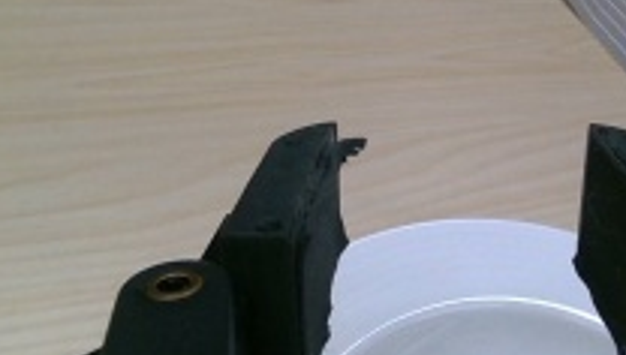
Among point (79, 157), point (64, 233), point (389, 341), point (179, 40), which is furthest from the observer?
point (179, 40)

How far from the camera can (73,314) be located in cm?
23.3

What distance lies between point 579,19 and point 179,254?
0.971 feet

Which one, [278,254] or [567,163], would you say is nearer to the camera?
[278,254]

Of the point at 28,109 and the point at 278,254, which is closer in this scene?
the point at 278,254

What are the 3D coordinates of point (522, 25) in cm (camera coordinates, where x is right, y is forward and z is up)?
(12.9, 38.6, 9.4)

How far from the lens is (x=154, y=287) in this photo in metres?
0.076

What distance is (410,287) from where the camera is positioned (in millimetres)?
207

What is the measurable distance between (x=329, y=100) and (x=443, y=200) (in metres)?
0.077

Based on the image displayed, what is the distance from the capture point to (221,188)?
0.903 feet

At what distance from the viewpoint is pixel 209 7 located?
14.05 inches

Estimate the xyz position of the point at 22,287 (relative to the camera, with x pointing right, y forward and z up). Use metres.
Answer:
(-0.096, 0.238, -0.037)

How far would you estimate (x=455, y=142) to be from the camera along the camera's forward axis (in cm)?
31.0

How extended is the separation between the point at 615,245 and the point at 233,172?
0.214 metres

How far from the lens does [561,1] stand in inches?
16.27

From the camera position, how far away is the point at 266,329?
0.081m

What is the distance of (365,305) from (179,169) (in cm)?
11.4

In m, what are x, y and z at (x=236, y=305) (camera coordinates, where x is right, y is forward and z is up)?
(-0.008, 0.077, -0.014)

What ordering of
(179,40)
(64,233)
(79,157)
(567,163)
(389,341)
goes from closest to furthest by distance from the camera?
(389,341), (64,233), (79,157), (567,163), (179,40)

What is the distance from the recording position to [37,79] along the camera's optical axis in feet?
1.003

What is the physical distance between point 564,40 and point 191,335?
0.367m

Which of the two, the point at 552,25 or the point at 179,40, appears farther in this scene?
the point at 552,25

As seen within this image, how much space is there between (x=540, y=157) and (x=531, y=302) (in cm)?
11.7
